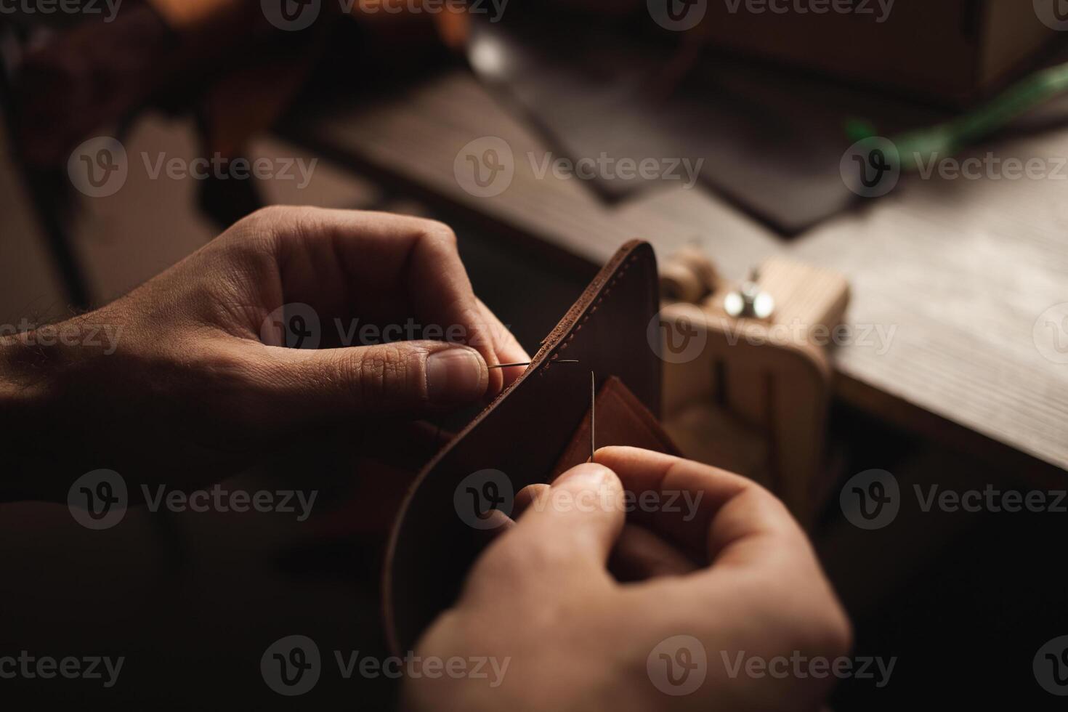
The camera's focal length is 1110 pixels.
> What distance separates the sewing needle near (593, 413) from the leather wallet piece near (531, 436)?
22 millimeters
